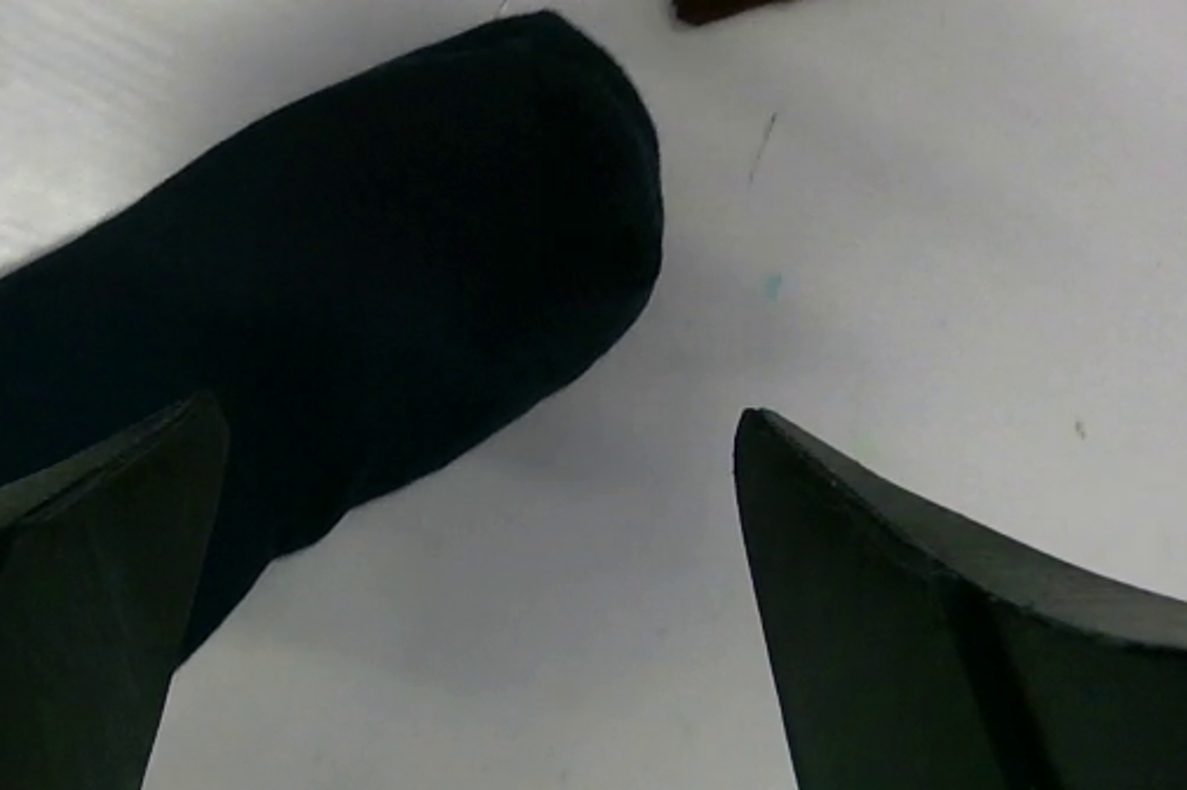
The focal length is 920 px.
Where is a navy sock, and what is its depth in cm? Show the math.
Position in the image: (308, 287)
Edge pixels: (168, 182), (351, 506)
Apparent span = sqrt((351 - 168)**2 + (506 - 182)**2) = 372 px
Physical span ~ 7.8 cm
Distance = focal length * physical span / apparent span = 920 * 7.8 / 372 = 19.3 cm
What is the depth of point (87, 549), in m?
0.102
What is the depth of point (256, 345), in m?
0.180
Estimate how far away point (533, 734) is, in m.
0.234
